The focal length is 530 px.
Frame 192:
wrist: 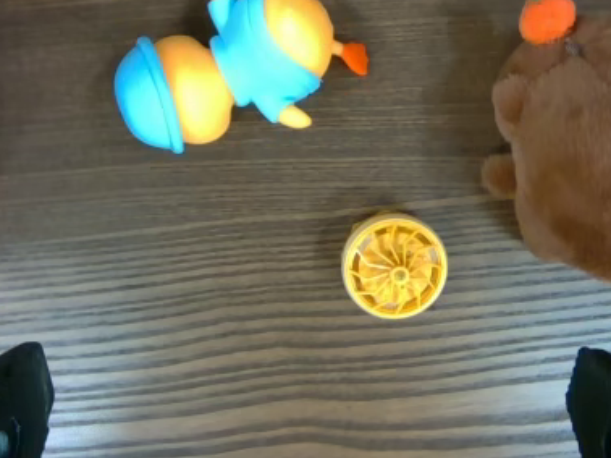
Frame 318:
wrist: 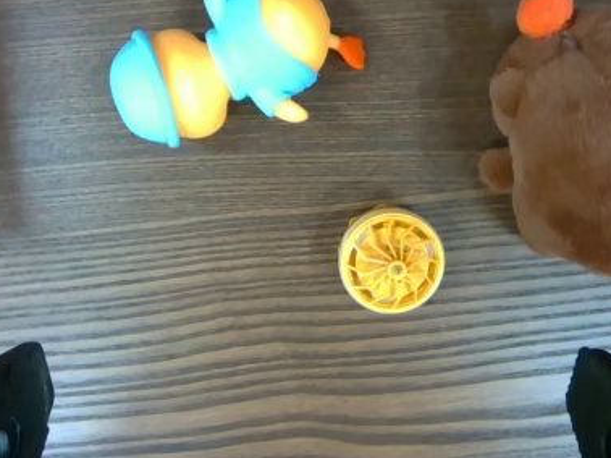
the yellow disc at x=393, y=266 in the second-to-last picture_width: 5.1 centimetres
